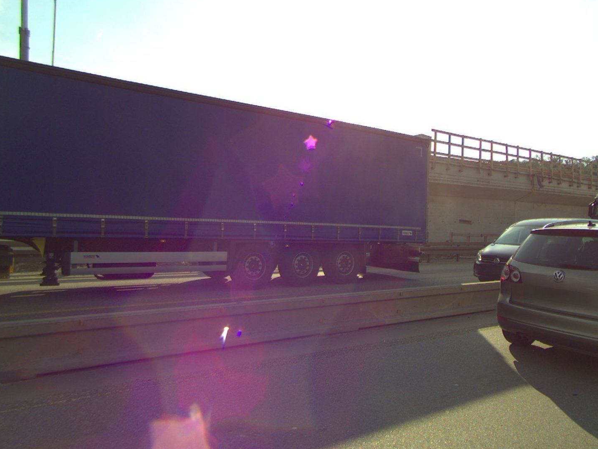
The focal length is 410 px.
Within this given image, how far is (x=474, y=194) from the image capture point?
86.9 feet

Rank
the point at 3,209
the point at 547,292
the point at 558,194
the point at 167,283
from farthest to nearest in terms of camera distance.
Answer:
1. the point at 558,194
2. the point at 167,283
3. the point at 3,209
4. the point at 547,292

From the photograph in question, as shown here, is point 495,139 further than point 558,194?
No

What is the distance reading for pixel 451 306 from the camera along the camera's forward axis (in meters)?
7.20

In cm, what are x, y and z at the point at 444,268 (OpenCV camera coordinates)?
(500, 146, 1441)

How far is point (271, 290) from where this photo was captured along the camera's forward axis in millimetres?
9007

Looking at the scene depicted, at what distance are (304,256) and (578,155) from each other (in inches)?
1190

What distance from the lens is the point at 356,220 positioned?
35.5 ft

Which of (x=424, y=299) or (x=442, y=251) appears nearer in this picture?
(x=424, y=299)

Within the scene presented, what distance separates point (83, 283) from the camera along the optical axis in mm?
8855

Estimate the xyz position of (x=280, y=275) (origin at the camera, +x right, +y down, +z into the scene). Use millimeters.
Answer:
(-506, 1326, 11250)

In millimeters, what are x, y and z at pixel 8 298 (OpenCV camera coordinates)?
(-5058, 1245, 6973)

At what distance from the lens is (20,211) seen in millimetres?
6787

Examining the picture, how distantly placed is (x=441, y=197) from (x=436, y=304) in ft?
62.5

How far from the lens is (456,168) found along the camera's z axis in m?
23.9

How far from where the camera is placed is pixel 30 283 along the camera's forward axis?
29.1ft

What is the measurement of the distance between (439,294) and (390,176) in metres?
4.95

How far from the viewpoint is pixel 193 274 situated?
1089cm

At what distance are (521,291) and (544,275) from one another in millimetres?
345

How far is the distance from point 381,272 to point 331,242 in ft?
8.00

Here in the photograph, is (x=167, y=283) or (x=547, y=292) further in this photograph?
(x=167, y=283)

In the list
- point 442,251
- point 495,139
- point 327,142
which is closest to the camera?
point 327,142

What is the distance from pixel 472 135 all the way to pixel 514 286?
22.4 m
